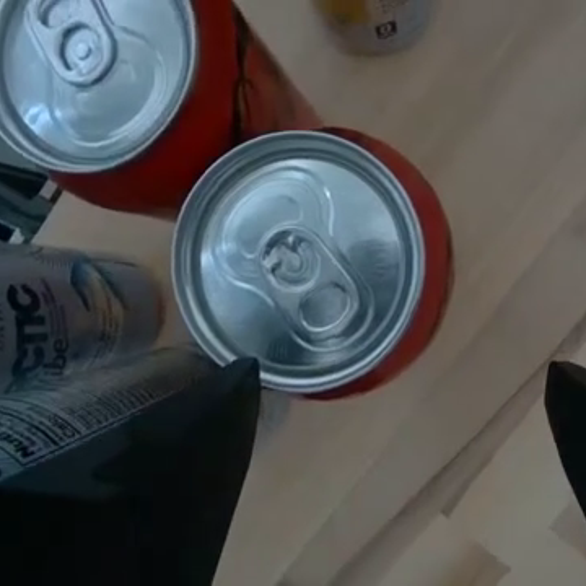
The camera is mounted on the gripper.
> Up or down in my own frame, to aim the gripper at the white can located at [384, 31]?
up
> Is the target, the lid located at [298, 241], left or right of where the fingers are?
left
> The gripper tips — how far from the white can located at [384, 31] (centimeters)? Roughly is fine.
15 cm
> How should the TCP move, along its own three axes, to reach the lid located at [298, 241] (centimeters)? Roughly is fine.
left 2 cm, then up 3 cm, then forward 1 cm
